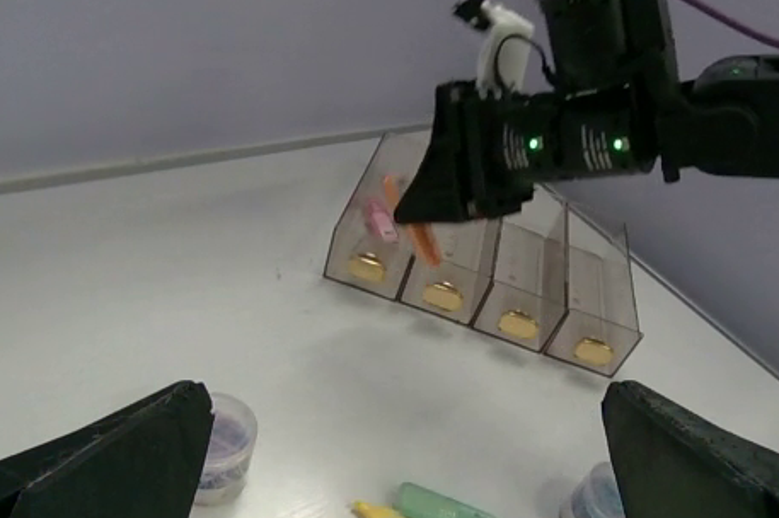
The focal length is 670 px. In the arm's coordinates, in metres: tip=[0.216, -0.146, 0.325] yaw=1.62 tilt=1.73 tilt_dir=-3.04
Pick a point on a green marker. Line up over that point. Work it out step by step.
Green marker: pixel (423, 506)
Where the gripper would land: below the picture
Offset right in the picture ≈ 0.095 m
Offset up in the picture ≈ 0.181 m
Picture right, in the arm's axes = (cos(yaw), sin(yaw)) = (cos(1.62), sin(1.62)) = (-0.049, 0.999)
Picture up, in the arm's axes = (-sin(yaw), cos(yaw)) = (-0.999, -0.049)
Move = offset right · picture right + offset up · picture up = 0.095 · (-0.049, 0.999) + 0.181 · (-0.999, -0.049) = (-0.185, 0.086) m
Goal = tip + move = (0.216, -0.146) + (-0.185, 0.086) = (0.031, -0.060) m
Length of the move = √((-0.185)² + 0.086²) = 0.204 m
Lined up to begin with (within 0.02 m)? 0.204 ≥ 0.02, so no
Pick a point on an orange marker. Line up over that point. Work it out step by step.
Orange marker: pixel (423, 242)
Where the gripper would land: below the picture
Offset right in the picture ≈ 0.061 m
Offset up in the picture ≈ 0.357 m
Picture right, in the arm's axes = (cos(yaw), sin(yaw)) = (cos(1.62), sin(1.62)) = (-0.049, 0.999)
Picture up, in the arm's axes = (-sin(yaw), cos(yaw)) = (-0.999, -0.049)
Move = offset right · picture right + offset up · picture up = 0.061 · (-0.049, 0.999) + 0.357 · (-0.999, -0.049) = (-0.360, 0.043) m
Goal = tip + move = (0.216, -0.146) + (-0.360, 0.043) = (-0.144, -0.103) m
Length of the move = √((-0.360)² + 0.043²) = 0.363 m
Lined up to begin with (within 0.02 m)? 0.363 ≥ 0.02, so no
